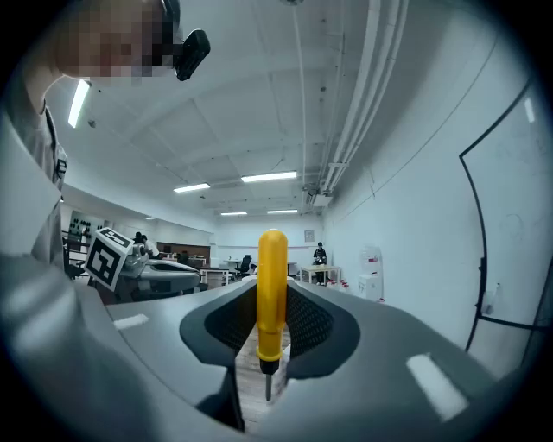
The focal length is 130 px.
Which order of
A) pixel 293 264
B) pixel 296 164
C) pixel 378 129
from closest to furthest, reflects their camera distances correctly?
pixel 378 129
pixel 296 164
pixel 293 264

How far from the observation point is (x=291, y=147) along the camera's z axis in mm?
2740

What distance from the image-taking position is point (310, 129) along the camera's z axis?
229.4cm

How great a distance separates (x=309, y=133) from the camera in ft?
7.829

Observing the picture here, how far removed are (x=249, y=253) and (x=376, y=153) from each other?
586.5 cm

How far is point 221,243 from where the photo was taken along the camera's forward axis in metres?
6.268

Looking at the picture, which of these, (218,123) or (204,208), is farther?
(204,208)

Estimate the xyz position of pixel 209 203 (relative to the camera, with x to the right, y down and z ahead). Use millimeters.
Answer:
(-3100, -717, 5723)

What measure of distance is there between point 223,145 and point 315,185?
2.739 meters

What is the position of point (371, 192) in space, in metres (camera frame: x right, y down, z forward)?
(1.592, -0.429, 1.885)

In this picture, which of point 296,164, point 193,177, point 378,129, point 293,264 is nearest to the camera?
point 378,129

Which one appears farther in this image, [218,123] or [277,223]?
[277,223]

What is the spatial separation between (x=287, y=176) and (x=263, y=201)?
2987 mm

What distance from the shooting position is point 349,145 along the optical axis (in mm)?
1599

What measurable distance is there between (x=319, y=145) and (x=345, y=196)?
1.403 metres

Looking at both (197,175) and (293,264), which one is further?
(293,264)

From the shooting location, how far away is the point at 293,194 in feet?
15.790

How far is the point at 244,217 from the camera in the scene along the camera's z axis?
6528mm

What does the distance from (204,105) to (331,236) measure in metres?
5.149

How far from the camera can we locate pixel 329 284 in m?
2.786

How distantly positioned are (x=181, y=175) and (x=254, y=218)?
3.684m

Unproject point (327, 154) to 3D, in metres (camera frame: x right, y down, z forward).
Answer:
(1.042, -1.315, 2.407)

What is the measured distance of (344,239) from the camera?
3.276 metres
